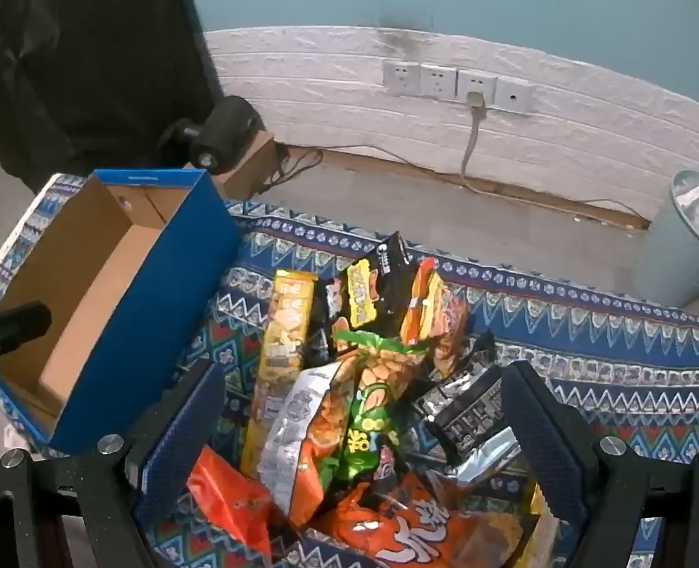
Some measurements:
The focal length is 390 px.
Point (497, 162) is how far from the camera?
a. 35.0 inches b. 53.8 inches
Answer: a
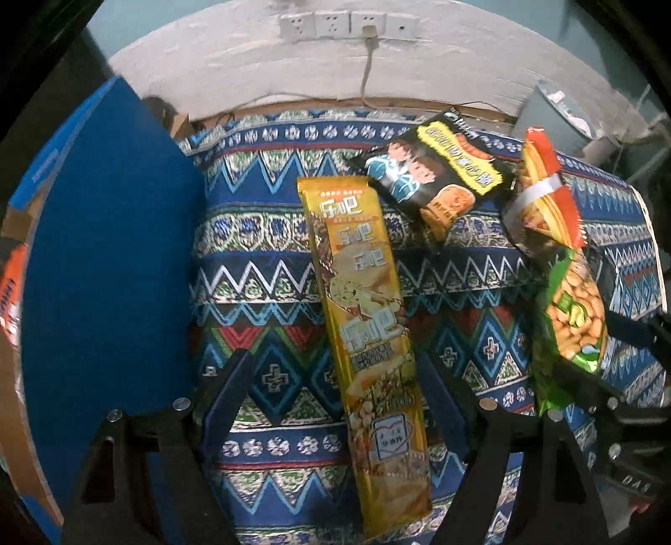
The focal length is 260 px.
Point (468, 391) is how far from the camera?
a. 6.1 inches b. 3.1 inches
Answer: b
